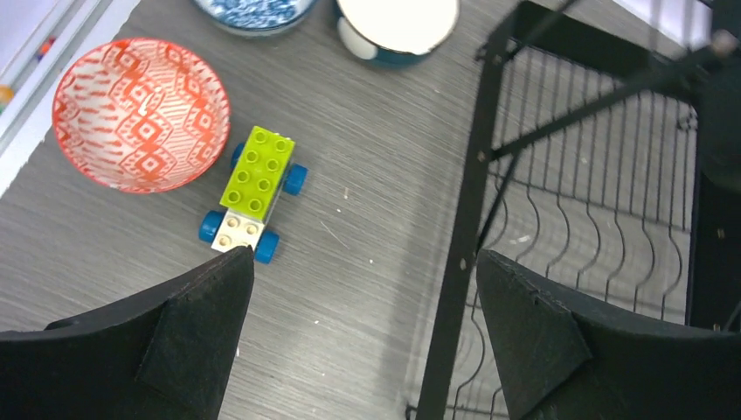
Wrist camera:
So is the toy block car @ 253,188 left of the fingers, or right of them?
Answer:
left
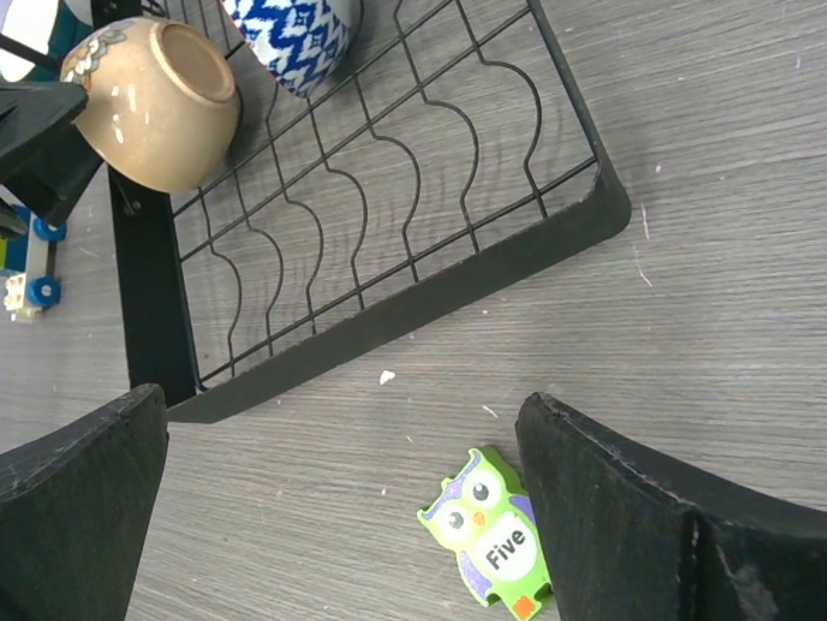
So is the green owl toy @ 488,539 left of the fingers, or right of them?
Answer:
right
